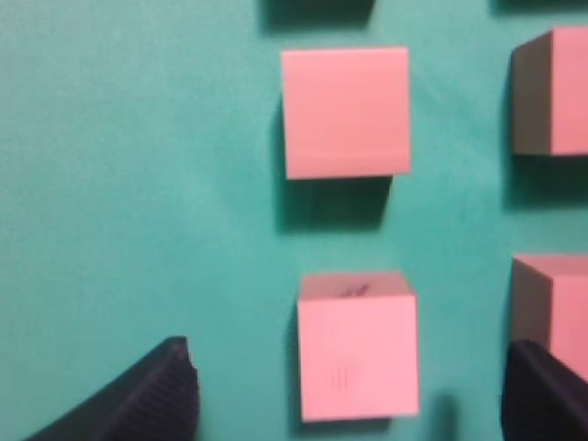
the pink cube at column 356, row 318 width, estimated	30mm.
